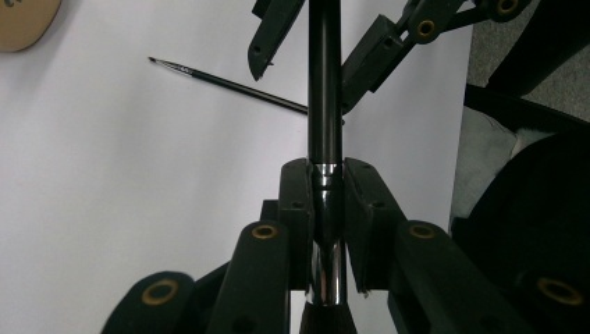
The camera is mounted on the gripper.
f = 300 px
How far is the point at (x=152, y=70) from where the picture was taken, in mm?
Close to 221 mm.
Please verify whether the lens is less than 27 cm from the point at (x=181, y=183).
Yes.
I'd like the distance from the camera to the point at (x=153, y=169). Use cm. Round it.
About 20 cm from the camera.
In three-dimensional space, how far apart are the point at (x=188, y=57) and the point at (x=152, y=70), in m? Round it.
roughly 0.03 m
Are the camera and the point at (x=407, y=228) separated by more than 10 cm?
No.
